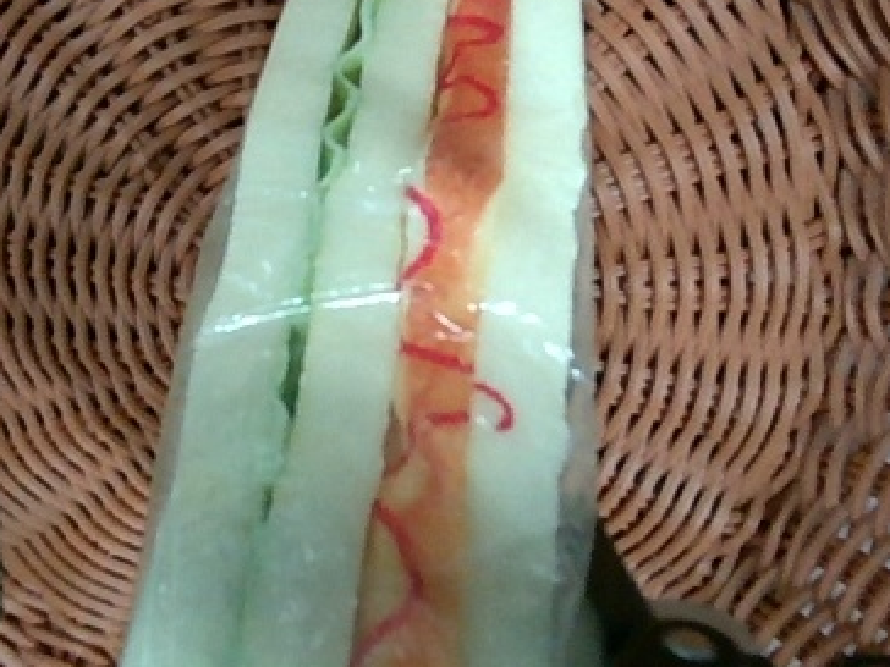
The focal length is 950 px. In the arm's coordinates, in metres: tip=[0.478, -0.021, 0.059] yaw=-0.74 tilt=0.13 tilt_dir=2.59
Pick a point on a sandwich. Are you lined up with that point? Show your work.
Sandwich: at (392, 419)
Spot straight below the gripper: (276, 514)
Gap right in the image ≈ 0.023 m
Gap up in the image ≈ 0.034 m
Image right, in the arm's axes = (cos(yaw), sin(yaw)) = (cos(-0.74), sin(-0.74)) = (0.738, -0.674)
Image up, in the arm's axes = (-sin(yaw), cos(yaw)) = (0.674, 0.738)
Move = gap right × image right + gap up × image up = 0.023 × (0.738, -0.674) + 0.034 × (0.674, 0.738) = (0.040, 0.010) m
Target = tip + move = (0.478, -0.021) + (0.040, 0.010) = (0.518, -0.011) m
Distance to move = √(0.040² + 0.010²) = 0.041 m
Lined up (within 0.02 m)? 0.041 ≥ 0.02, so no
